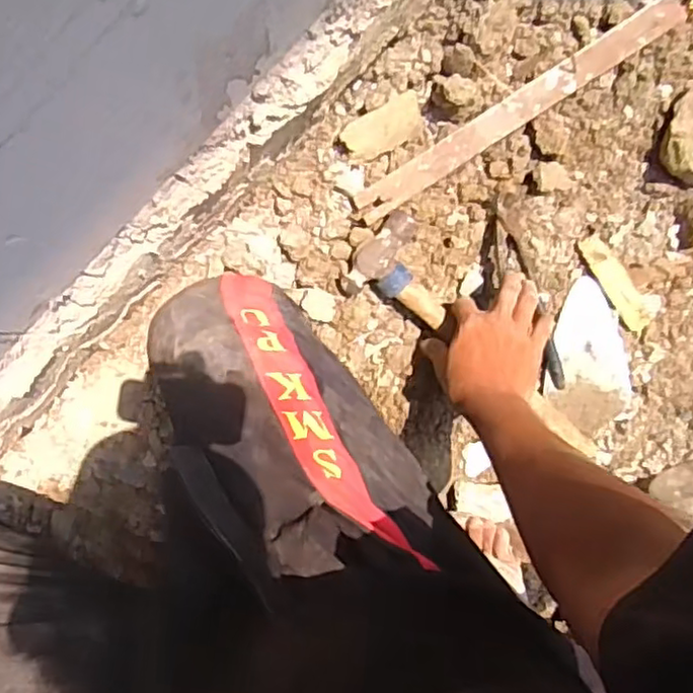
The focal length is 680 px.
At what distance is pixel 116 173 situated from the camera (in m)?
0.453

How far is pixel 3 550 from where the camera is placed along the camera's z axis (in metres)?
0.502

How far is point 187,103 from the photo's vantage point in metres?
0.460

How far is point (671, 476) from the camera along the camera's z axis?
882 millimetres

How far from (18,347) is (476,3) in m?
0.516

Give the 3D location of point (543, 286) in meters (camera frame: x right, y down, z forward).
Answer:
(0.215, -0.064, 0.771)

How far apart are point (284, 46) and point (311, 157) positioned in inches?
7.43

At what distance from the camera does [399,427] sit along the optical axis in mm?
738

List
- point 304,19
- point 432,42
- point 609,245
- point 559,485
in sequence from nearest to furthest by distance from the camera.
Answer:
point 559,485, point 304,19, point 432,42, point 609,245

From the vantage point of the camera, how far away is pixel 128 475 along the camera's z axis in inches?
29.02

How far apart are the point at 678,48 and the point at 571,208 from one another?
0.605ft

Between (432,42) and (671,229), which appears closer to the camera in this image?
(432,42)

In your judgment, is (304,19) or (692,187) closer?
(304,19)

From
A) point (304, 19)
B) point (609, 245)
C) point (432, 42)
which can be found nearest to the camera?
point (304, 19)

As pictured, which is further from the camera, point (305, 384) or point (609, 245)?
point (609, 245)

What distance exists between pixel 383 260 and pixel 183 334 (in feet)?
0.739

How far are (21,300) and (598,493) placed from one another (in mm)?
414

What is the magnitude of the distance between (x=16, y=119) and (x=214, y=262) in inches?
14.71

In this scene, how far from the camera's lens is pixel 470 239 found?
755 mm

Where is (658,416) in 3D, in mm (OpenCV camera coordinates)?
(381, 90, 857)

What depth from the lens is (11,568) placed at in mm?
494

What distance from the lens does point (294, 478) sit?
1.626ft

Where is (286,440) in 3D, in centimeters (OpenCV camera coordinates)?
(-4.7, 7.2, 50.7)
